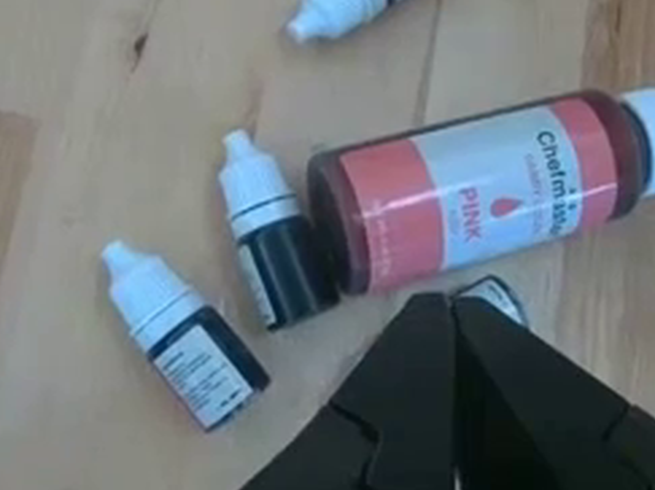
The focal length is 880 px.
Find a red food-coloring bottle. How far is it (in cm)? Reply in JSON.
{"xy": [448, 195], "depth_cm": 19.9}
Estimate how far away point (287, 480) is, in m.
0.062
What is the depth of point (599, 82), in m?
0.253
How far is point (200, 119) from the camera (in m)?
0.225
